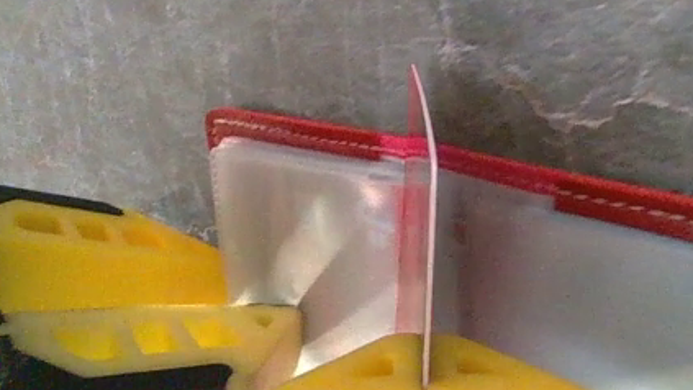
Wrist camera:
- Moving forward 61 millimeters along where it's aimed, does the hand stay short of the card at 421,212?
- no
- I'm trying to aim at the card at 421,212 — tell me the sideways and up/down shift.
- 2 millimeters to the left and 3 millimeters up, then it's aligned.
